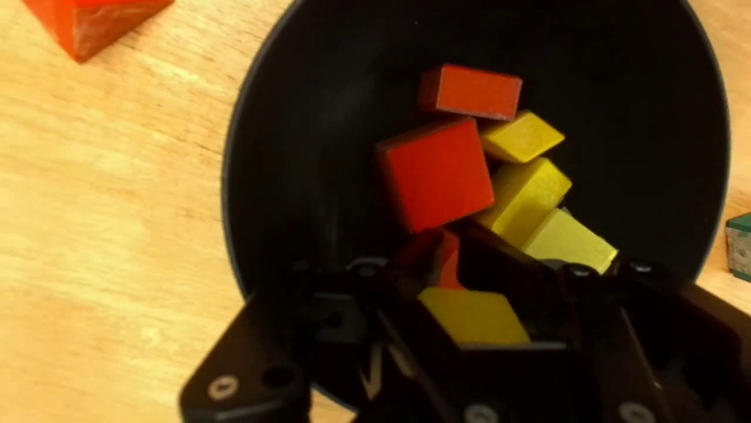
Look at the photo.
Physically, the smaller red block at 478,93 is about 3.8 centimetres in length.
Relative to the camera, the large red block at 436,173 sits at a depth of 16.0 centimetres.
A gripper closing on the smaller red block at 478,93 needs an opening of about 1.7 centimetres.
